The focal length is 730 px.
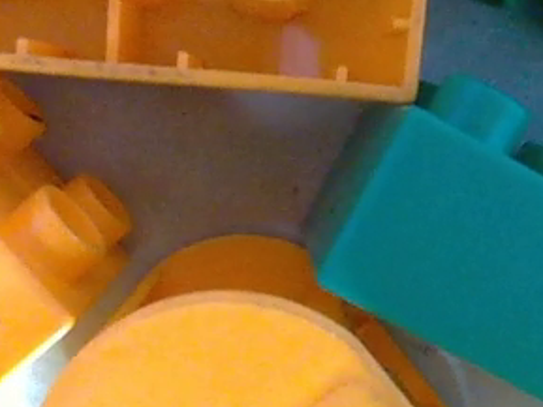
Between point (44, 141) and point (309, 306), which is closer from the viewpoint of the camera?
point (309, 306)

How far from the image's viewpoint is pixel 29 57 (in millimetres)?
74

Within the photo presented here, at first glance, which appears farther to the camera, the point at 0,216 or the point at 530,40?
the point at 530,40

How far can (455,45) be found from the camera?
96 mm

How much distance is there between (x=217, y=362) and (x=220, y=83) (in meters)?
0.027

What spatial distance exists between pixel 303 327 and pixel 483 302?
0.017 m

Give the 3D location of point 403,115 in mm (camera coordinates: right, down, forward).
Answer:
(12, -8, 68)

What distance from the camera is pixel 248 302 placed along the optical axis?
0.068 metres

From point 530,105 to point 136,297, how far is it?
0.188 feet

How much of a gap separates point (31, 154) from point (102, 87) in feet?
0.042

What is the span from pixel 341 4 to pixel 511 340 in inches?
1.55

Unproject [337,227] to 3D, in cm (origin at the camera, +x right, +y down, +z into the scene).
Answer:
(0.6, 0.2, 7.0)

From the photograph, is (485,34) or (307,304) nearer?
(307,304)

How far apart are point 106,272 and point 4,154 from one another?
0.017 meters

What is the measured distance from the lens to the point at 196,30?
0.086m

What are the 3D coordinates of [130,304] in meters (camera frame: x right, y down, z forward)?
(-0.016, 0.012, 0.084)

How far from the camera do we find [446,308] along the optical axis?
69mm

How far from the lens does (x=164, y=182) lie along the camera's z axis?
9.8cm

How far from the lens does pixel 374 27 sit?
76mm

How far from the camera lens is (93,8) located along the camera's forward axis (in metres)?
0.086

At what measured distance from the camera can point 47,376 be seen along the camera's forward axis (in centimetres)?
10.1
